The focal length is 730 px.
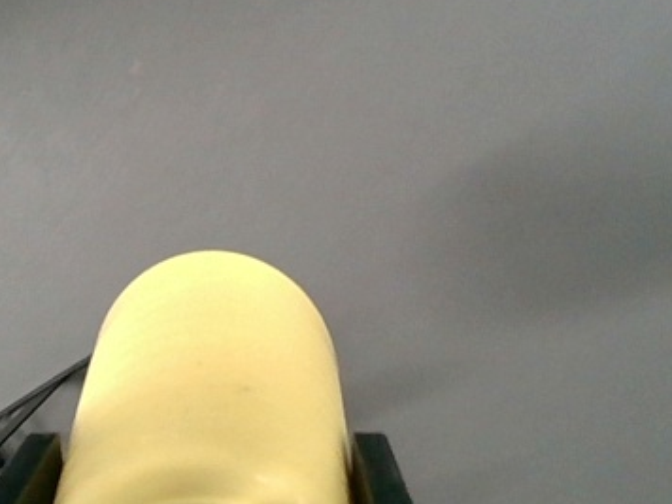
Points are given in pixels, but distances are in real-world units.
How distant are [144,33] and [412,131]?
14.2 centimetres

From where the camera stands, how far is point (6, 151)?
374 millimetres

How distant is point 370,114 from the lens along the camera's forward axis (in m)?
0.358

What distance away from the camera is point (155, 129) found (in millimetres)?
366

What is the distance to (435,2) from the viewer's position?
344 mm

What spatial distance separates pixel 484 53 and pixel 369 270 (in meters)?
0.119

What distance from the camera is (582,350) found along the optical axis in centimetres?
38.1

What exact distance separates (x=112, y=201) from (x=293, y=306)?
0.767 ft

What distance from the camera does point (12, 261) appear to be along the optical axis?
1.276 ft

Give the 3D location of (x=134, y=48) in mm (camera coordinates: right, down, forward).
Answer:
(-102, -103, 357)

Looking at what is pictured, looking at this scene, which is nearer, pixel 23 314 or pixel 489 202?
pixel 489 202

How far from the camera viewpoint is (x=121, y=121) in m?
0.367

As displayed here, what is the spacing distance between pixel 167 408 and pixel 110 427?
0.038 ft

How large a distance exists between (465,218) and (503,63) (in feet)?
0.247

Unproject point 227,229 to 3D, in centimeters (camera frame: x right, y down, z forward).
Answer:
(-5.7, -1.2, 37.7)

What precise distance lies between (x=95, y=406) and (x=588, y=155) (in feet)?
0.934

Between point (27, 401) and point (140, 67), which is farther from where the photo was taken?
point (27, 401)

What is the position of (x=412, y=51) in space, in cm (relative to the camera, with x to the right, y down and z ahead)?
(3.6, -9.5, 35.0)

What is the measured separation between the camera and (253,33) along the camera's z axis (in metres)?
0.352

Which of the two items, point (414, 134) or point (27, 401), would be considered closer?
point (414, 134)

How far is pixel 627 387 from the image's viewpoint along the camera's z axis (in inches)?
15.16
